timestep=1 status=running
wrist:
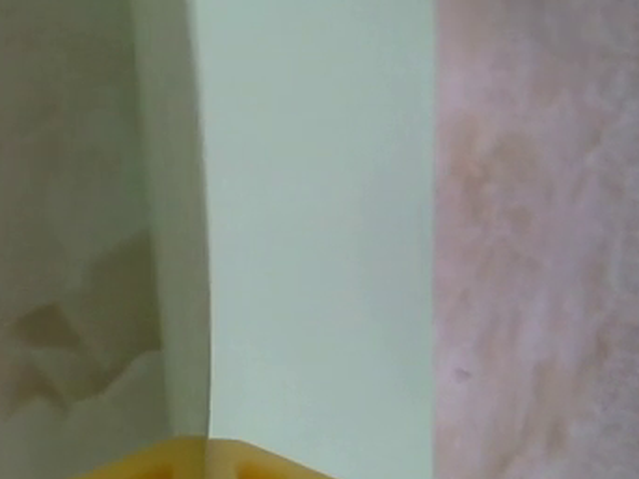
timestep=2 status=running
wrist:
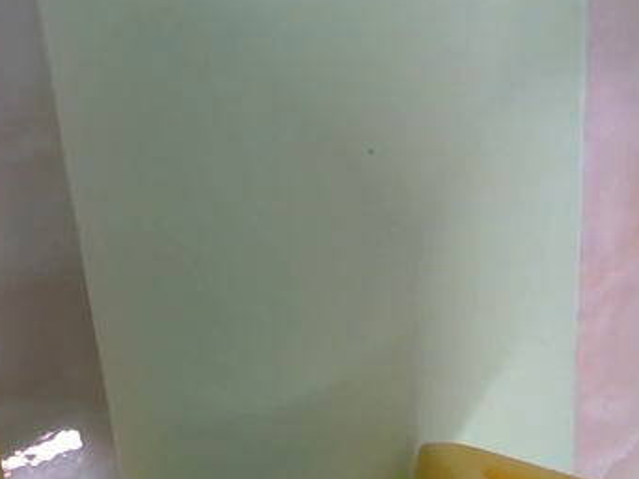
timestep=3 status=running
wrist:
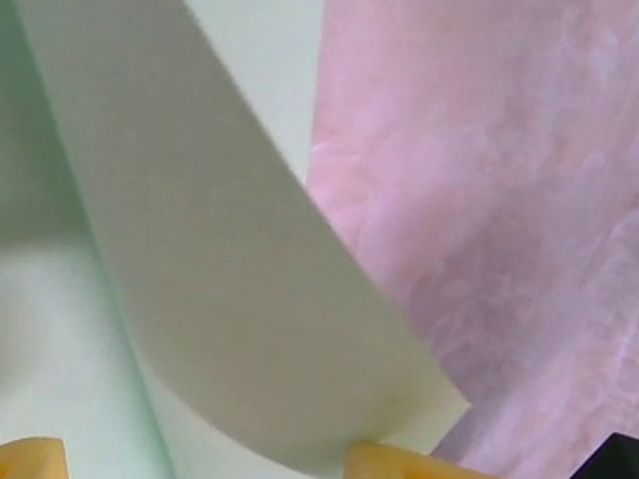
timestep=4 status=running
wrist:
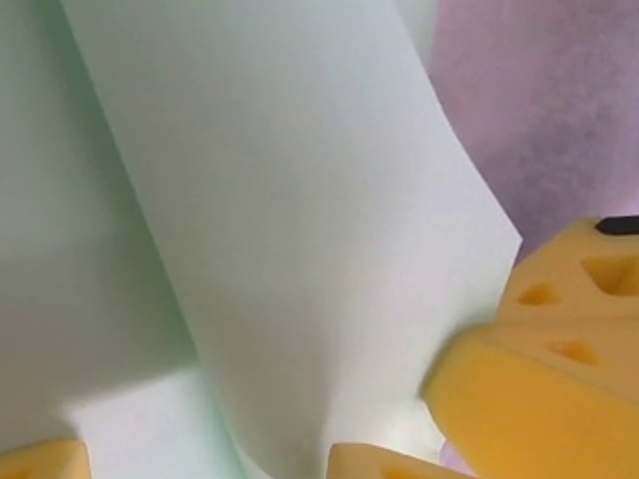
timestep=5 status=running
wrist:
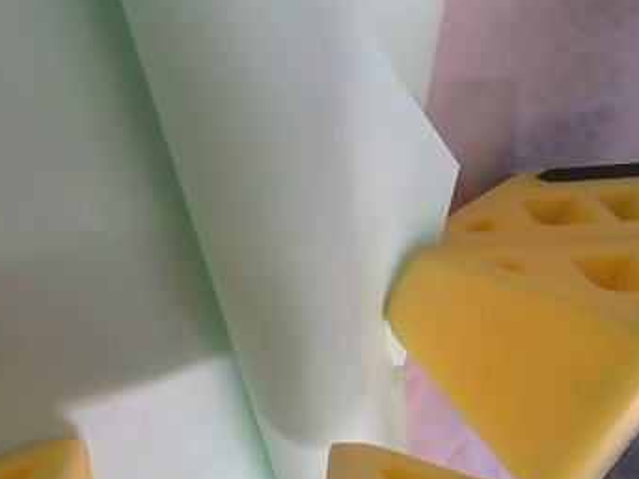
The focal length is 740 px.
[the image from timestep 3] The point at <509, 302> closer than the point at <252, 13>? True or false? False
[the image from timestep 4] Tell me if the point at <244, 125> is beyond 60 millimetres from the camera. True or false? True
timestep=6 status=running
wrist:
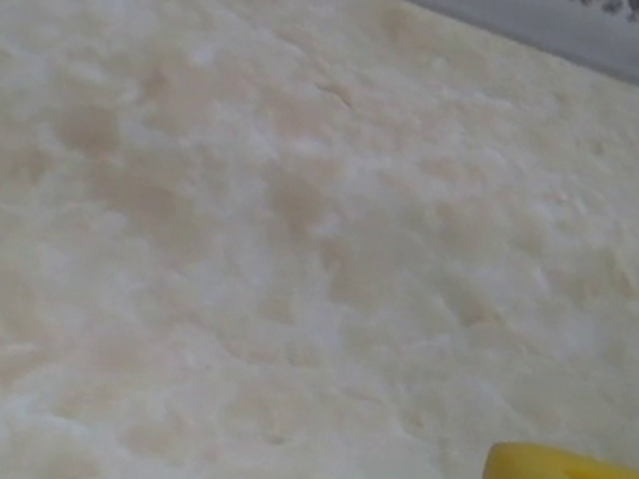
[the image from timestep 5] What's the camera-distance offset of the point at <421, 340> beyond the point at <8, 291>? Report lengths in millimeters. Behind the point at <8, 291>, at a greater camera distance, sits the point at <421, 340>, by 31 millimetres.
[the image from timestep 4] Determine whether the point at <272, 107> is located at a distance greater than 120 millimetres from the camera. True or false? False
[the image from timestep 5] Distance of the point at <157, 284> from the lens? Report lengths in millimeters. From where the picture was taken, the point at <157, 284> is about 90 millimetres away.
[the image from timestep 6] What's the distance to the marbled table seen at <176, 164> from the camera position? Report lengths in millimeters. The scene depth at the marbled table seen at <176, 164> is 424 millimetres.
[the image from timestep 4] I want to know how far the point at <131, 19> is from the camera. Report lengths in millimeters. From where the picture was taken, the point at <131, 19> is about 72 millimetres away.
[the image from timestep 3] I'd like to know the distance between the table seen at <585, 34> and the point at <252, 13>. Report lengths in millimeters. The distance of the table seen at <585, 34> from the point at <252, 13> is about 131 millimetres.
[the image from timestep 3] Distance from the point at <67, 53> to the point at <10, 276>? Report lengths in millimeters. The 3D distance between the point at <10, 276> and the point at <67, 53> comes to 31 millimetres.
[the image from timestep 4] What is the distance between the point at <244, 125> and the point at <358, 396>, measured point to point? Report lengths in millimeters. The Euclidean distance from the point at <244, 125> to the point at <358, 396> measures 43 millimetres.
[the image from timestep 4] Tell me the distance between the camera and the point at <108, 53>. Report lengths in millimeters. The camera sees the point at <108, 53> at a depth of 72 millimetres.
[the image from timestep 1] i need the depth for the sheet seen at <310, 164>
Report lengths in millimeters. The estimated depth of the sheet seen at <310, 164> from the camera is 184 millimetres.
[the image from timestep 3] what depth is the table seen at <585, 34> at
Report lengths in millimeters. The table seen at <585, 34> lies at roughly 213 millimetres from the camera.
